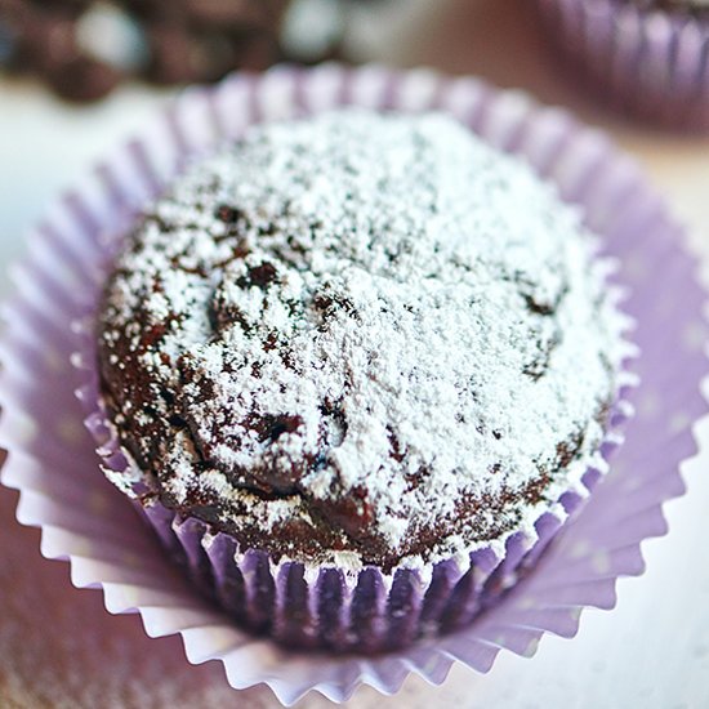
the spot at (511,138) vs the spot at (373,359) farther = The spot at (511,138)
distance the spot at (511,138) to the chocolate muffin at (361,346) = 2.6 inches
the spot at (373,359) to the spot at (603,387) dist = 1.2 inches
